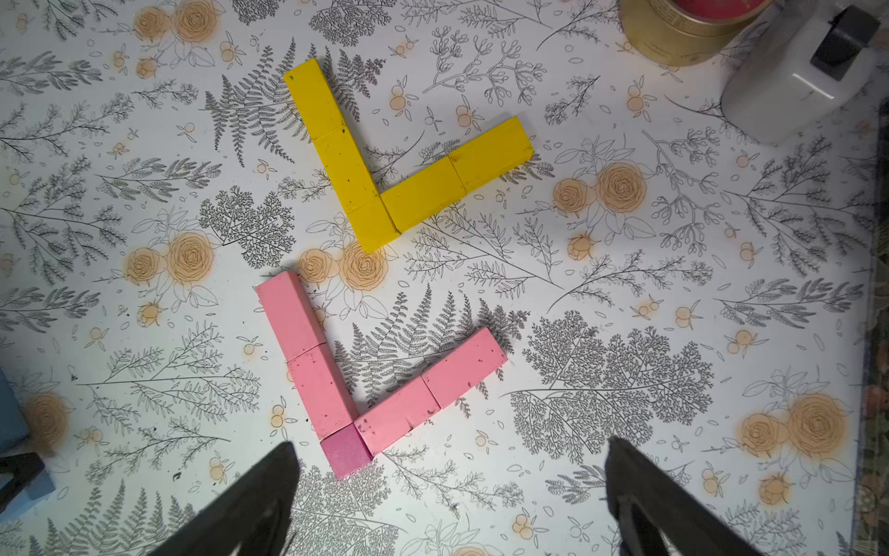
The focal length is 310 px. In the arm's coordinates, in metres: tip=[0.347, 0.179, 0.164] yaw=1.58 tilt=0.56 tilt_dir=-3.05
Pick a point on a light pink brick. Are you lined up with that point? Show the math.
Light pink brick: pixel (479, 356)
Where the gripper would land: (460, 372)
Error right in the image ≈ 0.014 m
Error up in the image ≈ 0.011 m
Image right, in the arm's axes = (cos(yaw), sin(yaw)) = (cos(1.58), sin(1.58)) = (-0.009, 1.000)
Image up, in the arm's axes = (-sin(yaw), cos(yaw)) = (-1.000, -0.009)
Move = error right · image right + error up · image up = 0.014 · (-0.009, 1.000) + 0.011 · (-1.000, -0.009) = (-0.011, 0.014) m
Target = tip + move = (0.347, 0.179) + (-0.011, 0.014) = (0.336, 0.193) m
Distance to move = √((-0.011)² + 0.014²) = 0.018 m
Lined up (within 0.02 m)? 0.018 < 0.02, so yes
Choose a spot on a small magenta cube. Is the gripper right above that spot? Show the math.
Small magenta cube: pixel (344, 446)
Where the gripper would land: (460, 372)
Error right in the image ≈ -0.087 m
Error up in the image ≈ -0.053 m
Image right, in the arm's axes = (cos(yaw), sin(yaw)) = (cos(1.58), sin(1.58)) = (-0.009, 1.000)
Image up, in the arm's axes = (-sin(yaw), cos(yaw)) = (-1.000, -0.009)
Move = error right · image right + error up · image up = -0.087 · (-0.009, 1.000) + (-0.053) · (-1.000, -0.009) = (0.054, -0.087) m
Target = tip + move = (0.347, 0.179) + (0.054, -0.087) = (0.401, 0.092) m
Distance to move = √(0.054² + (-0.087)²) = 0.102 m
Lined up (within 0.02 m)? 0.102 ≥ 0.02, so no
